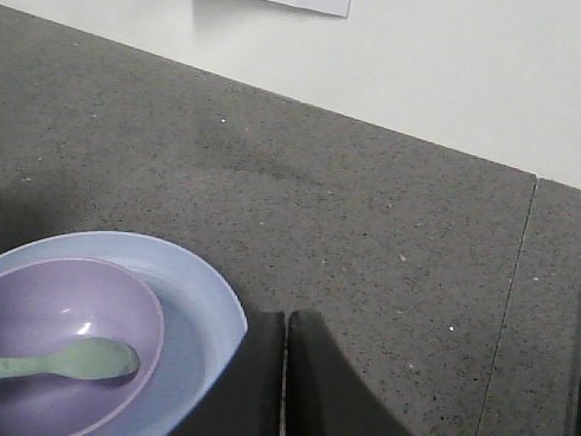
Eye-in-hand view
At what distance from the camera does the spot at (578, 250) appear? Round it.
53 centimetres
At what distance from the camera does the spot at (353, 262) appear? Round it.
49 centimetres
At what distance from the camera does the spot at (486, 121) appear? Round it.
60 centimetres
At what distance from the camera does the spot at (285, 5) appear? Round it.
61 centimetres
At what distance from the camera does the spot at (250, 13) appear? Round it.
64 centimetres
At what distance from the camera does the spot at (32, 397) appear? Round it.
38 centimetres
